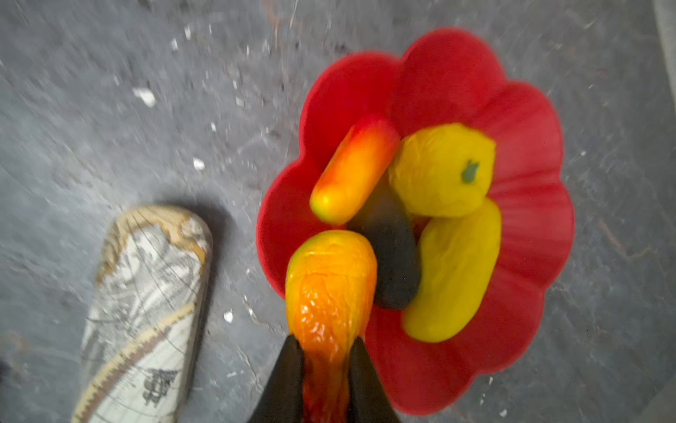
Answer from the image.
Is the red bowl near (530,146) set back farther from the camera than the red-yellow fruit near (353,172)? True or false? true
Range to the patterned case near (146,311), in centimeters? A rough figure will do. about 15 cm
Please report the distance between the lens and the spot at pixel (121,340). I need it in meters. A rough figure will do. about 0.14 m
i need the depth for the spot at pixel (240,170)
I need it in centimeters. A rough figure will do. about 18 cm
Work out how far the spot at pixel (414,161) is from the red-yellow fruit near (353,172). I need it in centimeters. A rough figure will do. about 5 cm
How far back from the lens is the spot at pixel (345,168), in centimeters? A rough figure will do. about 15 cm
